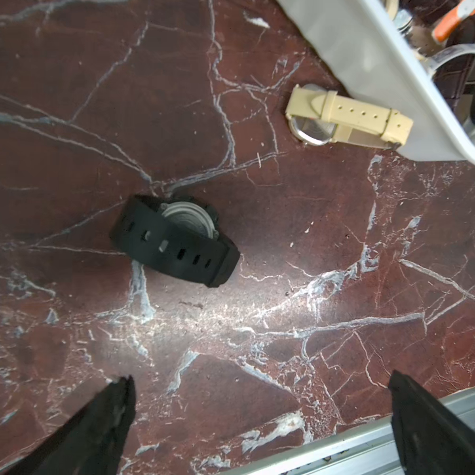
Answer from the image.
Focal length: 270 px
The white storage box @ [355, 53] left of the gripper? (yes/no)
no

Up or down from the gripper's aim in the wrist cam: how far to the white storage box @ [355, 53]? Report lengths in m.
up: 0.107 m

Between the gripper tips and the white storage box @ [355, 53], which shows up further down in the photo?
the gripper tips

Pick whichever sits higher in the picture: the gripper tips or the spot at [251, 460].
the gripper tips

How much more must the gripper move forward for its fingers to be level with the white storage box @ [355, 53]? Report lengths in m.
approximately 0.116 m

